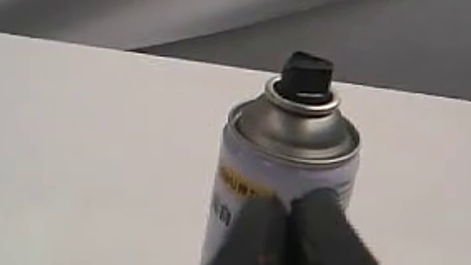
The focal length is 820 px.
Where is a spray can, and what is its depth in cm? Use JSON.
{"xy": [288, 145], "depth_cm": 33.0}
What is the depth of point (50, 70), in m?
0.65
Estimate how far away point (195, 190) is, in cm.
52.6
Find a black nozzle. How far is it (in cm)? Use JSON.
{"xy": [303, 84], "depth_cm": 33.6}
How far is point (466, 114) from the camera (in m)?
0.71
